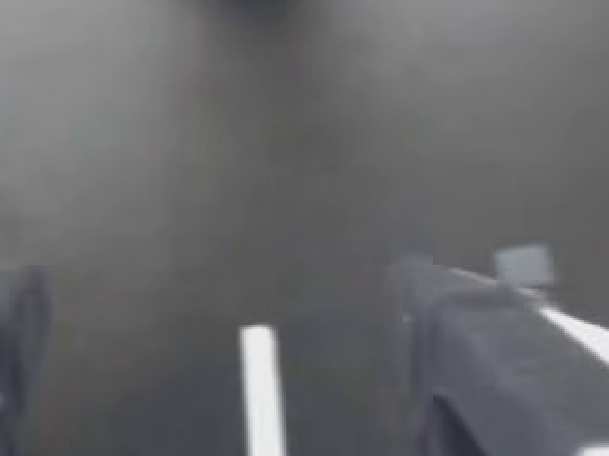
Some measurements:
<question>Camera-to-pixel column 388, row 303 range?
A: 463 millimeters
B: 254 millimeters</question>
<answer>A</answer>
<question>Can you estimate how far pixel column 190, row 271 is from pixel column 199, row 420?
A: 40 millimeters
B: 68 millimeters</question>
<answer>B</answer>
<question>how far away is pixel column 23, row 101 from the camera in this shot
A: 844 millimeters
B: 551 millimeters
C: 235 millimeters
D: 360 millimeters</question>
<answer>B</answer>
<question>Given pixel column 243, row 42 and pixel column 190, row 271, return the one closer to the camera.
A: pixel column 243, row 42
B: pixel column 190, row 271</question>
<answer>B</answer>
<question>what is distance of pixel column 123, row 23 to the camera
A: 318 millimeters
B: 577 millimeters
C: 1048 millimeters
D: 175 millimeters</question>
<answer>B</answer>
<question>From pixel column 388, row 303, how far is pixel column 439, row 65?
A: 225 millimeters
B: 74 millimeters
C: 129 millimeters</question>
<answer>C</answer>
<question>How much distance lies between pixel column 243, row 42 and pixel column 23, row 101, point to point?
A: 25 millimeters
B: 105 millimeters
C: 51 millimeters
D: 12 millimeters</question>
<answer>B</answer>
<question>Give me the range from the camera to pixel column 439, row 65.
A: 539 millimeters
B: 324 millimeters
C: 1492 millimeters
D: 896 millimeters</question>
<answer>A</answer>
